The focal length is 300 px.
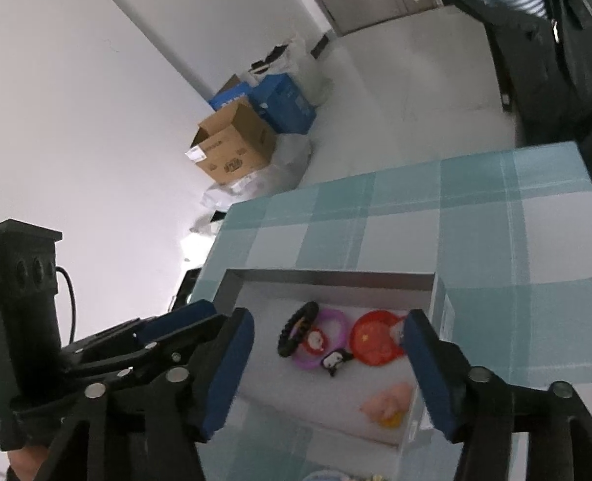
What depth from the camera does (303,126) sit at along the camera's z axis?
1269 millimetres

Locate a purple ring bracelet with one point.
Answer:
[336,326]

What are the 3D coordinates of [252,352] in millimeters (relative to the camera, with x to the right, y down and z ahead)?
(-42, 104, 269)

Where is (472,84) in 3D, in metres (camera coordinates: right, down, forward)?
(0.649, -0.591, 0.881)

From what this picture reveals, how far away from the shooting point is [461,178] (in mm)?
238

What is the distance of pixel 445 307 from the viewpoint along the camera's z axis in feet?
0.52

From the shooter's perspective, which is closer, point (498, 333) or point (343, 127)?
point (498, 333)

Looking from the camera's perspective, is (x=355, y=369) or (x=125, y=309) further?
(x=125, y=309)

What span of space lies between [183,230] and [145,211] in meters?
0.18

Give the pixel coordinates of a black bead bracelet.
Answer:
(294, 326)

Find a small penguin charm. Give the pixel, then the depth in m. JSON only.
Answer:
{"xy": [336, 360], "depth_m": 0.199}

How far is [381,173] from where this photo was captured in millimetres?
302

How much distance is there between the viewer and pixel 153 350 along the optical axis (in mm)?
128

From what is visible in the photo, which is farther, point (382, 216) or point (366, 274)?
point (382, 216)

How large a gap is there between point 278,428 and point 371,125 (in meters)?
1.09

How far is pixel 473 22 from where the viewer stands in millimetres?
1135

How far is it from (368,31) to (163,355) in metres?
2.33

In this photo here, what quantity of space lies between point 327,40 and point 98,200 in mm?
2030

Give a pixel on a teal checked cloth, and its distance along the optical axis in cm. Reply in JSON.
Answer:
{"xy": [517, 238], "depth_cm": 17.8}

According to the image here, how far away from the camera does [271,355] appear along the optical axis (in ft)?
0.84

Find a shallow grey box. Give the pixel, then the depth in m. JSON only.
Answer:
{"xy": [331, 277], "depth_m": 0.197}

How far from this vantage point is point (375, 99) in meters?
1.17
